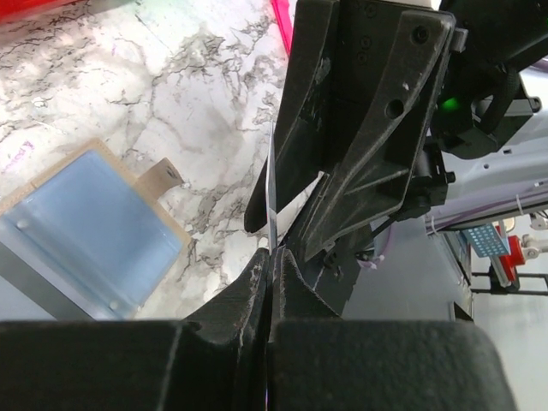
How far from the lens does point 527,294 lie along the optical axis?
8.290 ft

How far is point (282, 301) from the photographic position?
0.291ft

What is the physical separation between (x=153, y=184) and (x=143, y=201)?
0.065 feet

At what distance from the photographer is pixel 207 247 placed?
0.322 metres

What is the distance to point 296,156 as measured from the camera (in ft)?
0.645

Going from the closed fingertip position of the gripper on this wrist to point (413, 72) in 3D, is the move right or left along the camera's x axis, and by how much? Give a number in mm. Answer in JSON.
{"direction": "right", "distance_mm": 62}

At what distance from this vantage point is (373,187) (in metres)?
0.208

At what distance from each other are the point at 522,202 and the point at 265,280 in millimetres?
730

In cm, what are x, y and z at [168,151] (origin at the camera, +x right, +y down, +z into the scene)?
(-8.9, -4.6, 31.6)

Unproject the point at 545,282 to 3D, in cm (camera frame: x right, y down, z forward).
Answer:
(197.0, 55.5, 256.1)

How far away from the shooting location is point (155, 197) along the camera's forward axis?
0.287 meters

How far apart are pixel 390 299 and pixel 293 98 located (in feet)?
1.523

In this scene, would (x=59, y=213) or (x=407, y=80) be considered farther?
(x=59, y=213)

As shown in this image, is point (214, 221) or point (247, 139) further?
point (247, 139)

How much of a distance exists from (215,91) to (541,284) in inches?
120.15

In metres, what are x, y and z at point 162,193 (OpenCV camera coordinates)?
(-0.087, -0.010, 0.294)

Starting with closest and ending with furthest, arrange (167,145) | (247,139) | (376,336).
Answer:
(376,336) < (167,145) < (247,139)

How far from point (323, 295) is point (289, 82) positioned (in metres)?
0.294

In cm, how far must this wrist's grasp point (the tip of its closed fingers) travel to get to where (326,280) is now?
30.4

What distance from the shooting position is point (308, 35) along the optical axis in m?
0.184

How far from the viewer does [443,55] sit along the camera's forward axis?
0.166 metres

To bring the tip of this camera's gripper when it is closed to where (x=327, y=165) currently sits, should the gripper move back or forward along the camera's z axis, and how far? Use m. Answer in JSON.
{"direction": "forward", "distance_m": 0.074}

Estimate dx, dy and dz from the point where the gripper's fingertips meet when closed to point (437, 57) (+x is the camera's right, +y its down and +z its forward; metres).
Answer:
(0.073, -0.087, 0.014)

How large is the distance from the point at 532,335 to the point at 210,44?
119.64 inches

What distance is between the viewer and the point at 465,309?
0.871m

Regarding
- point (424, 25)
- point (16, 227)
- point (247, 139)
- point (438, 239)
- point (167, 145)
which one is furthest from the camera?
point (438, 239)

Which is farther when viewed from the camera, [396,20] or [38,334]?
[396,20]
